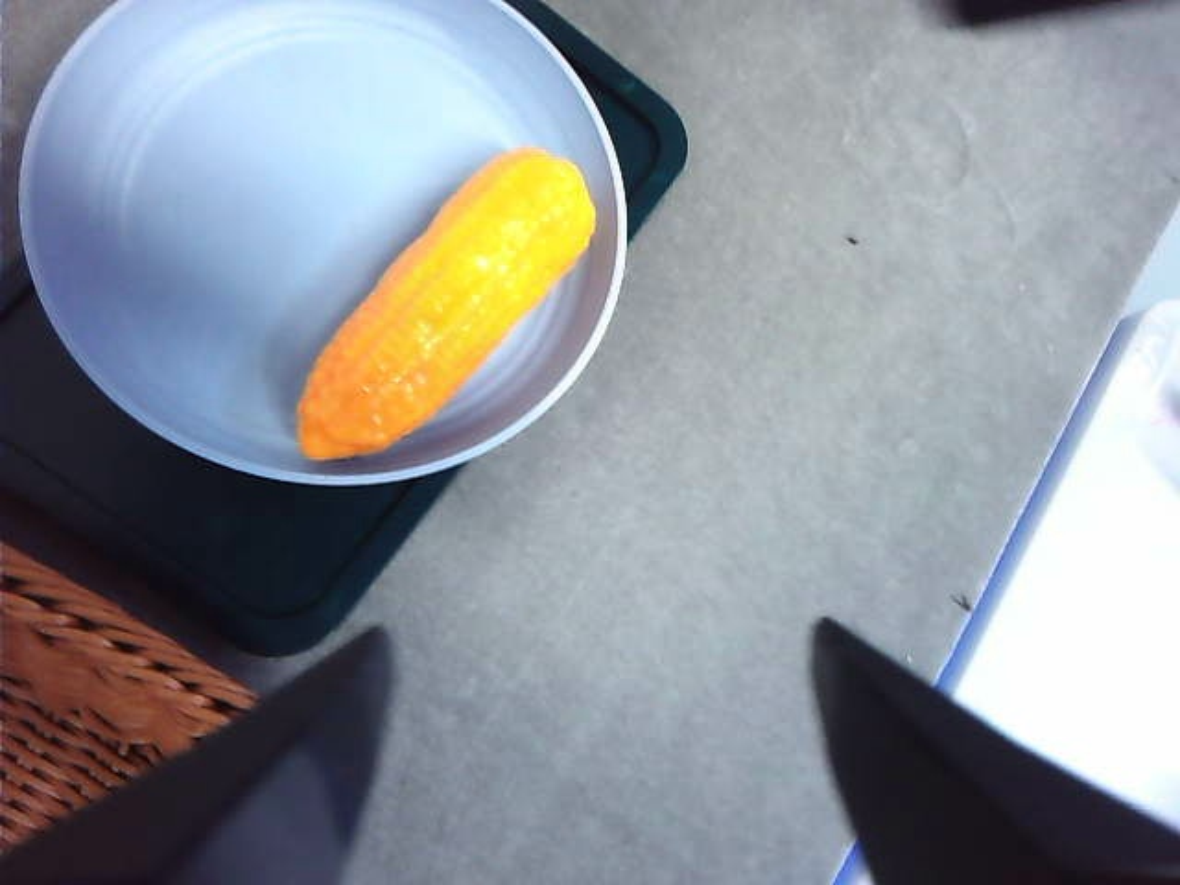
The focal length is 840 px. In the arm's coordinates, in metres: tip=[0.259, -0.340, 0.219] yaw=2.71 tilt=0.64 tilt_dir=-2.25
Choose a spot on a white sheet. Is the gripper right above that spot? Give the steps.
White sheet: at (1107, 611)
Going straight down, the gripper lands at: (515, 656)
Offset right in the picture ≈ 0.257 m
Offset up in the picture ≈ 0.018 m
Picture right, in the arm's axes = (cos(yaw), sin(yaw)) = (cos(2.71), sin(2.71)) = (-0.908, 0.418)
Picture up, in the arm's axes = (-sin(yaw), cos(yaw)) = (-0.418, -0.908)
Move = offset right * picture right + offset up * picture up = 0.257 * (-0.908, 0.418) + 0.018 * (-0.418, -0.908) = (-0.241, 0.091) m
Target = tip + move = (0.259, -0.340) + (-0.241, 0.091) = (0.018, -0.249) m
Length of the move = sqrt((-0.241)^2 + 0.091^2) = 0.258 m
Lined up (within 0.02 m)? 0.258 >= 0.02, so no
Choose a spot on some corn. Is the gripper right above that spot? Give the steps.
Corn: at (447, 301)
Going straight down, the gripper lands at: (515, 656)
Offset right in the picture ≈ -0.029 m
Offset up in the picture ≈ 0.111 m
Picture right, in the arm's axes = (cos(yaw), sin(yaw)) = (cos(2.71), sin(2.71)) = (-0.908, 0.418)
Picture up, in the arm's axes = (-sin(yaw), cos(yaw)) = (-0.418, -0.908)
Move = offset right * picture right + offset up * picture up = -0.029 * (-0.908, 0.418) + 0.111 * (-0.418, -0.908) = (-0.020, -0.113) m
Target = tip + move = (0.259, -0.340) + (-0.020, -0.113) = (0.239, -0.453) m
Length of the move = sqrt((-0.020)^2 + (-0.113)^2) = 0.115 m
Lined up (within 0.02 m)? 0.115 >= 0.02, so no
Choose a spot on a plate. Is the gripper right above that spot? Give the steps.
Plate: at (224, 222)
Going straight down, the gripper lands at: (515, 656)
Offset right in the picture ≈ -0.111 m
Offset up in the picture ≈ 0.155 m
Picture right, in the arm's axes = (cos(yaw), sin(yaw)) = (cos(2.71), sin(2.71)) = (-0.908, 0.418)
Picture up, in the arm's axes = (-sin(yaw), cos(yaw)) = (-0.418, -0.908)
Move = offset right * picture right + offset up * picture up = -0.111 * (-0.908, 0.418) + 0.155 * (-0.418, -0.908) = (0.036, -0.187) m
Target = tip + move = (0.259, -0.340) + (0.036, -0.187) = (0.295, -0.527) m
Length of the move = sqrt(0.036^2 + (-0.187)^2) = 0.190 m
Lined up (within 0.02 m)? 0.190 >= 0.02, so no
